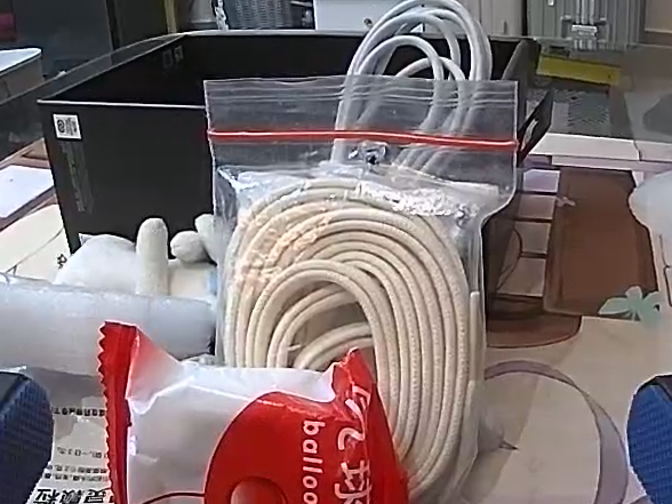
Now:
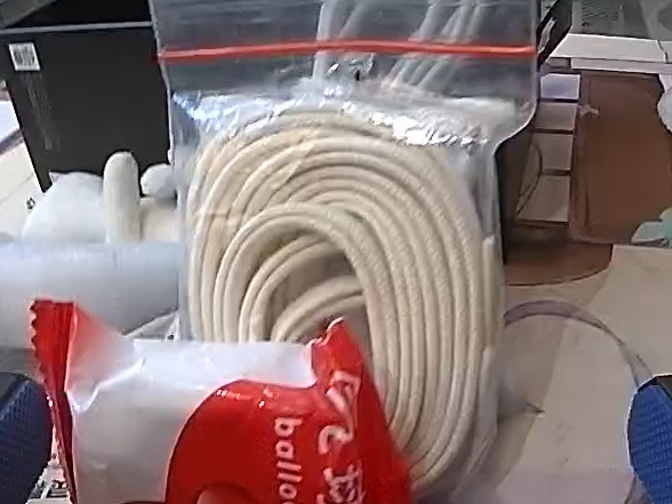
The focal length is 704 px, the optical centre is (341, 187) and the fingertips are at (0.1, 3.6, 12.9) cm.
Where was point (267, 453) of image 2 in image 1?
[295, 450]
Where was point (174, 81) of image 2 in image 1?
[219, 156]
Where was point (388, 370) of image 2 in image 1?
[390, 399]
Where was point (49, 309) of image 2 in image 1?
[117, 330]
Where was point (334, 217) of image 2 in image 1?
[350, 272]
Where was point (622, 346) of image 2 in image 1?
[587, 399]
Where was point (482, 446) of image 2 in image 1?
[464, 469]
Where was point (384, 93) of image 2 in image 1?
[393, 174]
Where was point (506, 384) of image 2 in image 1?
[486, 424]
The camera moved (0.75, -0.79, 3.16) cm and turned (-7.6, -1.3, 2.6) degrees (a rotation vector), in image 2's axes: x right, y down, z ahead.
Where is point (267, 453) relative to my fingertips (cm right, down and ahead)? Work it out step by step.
In image 1: (295, 450)
Lens distortion: large, but it mostly cancels out here
Corrected for the turn = (295, 450) rotated by (7.6, 1.3, -2.6) degrees = (322, 349)
Disparity in y = 349 − 453 = -104 px
Pixels from centre = 349 − 187 = 162 px
Depth = (focal length × move down − pixels from centre × move ahead) ÷ disparity = (704 × (-0.79) − 162 × 3.16) ÷ (-104) = (-556.16 − 511.92) ÷ (-104) = -1068.08 ÷ (-104) = 10.3 cm
Right of the camera ≈ -1.1 cm
Down from the camera ≈ 4.1 cm
Offset = (right, down, depth) − fingertips = (-1.1, 4.1, 10.3) − (0.1, 3.6, 12.9) = (-1.2, 0.5, -2.6) cm
Would closing now pinch that exact spot? maybe
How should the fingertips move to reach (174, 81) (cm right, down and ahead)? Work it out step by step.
In image 1: (219, 156)
Lens distortion: small
Corrected for the turn = (219, 156) rotated by (7.6, 1.3, -2.6) degrees = (230, 67)
Disparity in x = 230 − 174 = 56 px
Pixels from centre = 230 − 341 = -111 px
Depth = (focal length × move right − pixels from centre × move ahead) ÷ disparity = (704 × 0.75 − (-111) × 3.16) ÷ 56 = (528 − (-350.76)) ÷ 56 = 878.76 ÷ 56 = 15.7 cm
Right of the camera = (x − centre x) × depth ÷ focal length = (174 − 341) × 15.7 ÷ 704 = -3.7 cm
Down from the camera = (y − centre y) × depth ÷ focal length = (81 − 187) × 15.7 ÷ 704 = -2.4 cm
Offset = (right, down, depth) − fingertips = (-3.7, -2.4, 15.7) − (0.1, 3.6, 12.9) = (-3.8, -6.0, 2.8) cm
Would closing now pinch that exact spot? no
